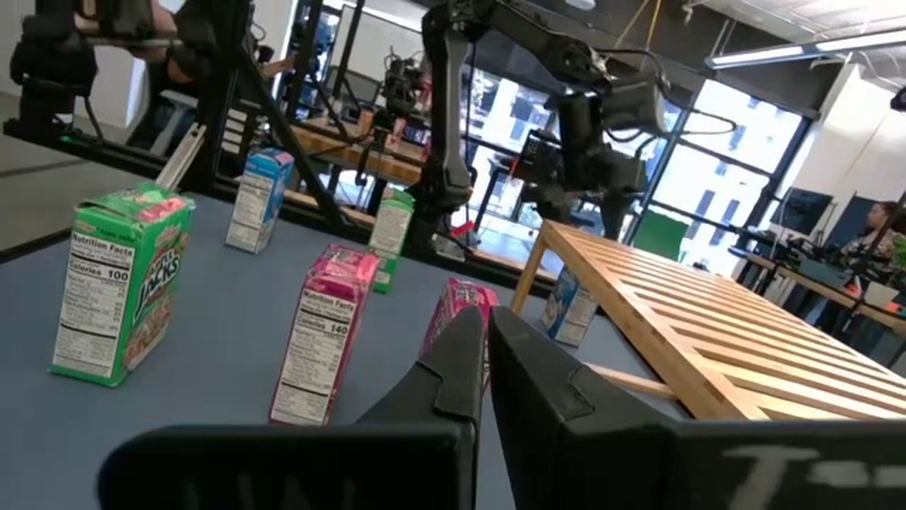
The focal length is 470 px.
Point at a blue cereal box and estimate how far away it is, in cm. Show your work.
Pixel: (269, 163)
Edges: (242, 248), (274, 149)
Span in the image = √((274 − 242)² + (248 − 149)²) = 104 px
Real span ≈ 12.7 cm
Depth = focal length × real span ÷ span in the image = 470 × 12.7 ÷ 104 = 57.4 cm
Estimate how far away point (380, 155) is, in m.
1.84
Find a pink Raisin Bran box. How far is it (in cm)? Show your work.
Pixel: (341, 274)
Edges: (292, 327), (350, 346)
Span in the image = √((350 − 292)² + (346 − 327)²) = 61 px
Real span ≈ 3.9 cm
Depth = focal length × real span ÷ span in the image = 470 × 3.9 ÷ 61 = 30.0 cm
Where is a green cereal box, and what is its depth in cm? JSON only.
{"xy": [130, 228], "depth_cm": 27.0}
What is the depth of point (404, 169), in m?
1.84
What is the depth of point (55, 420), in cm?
27.1
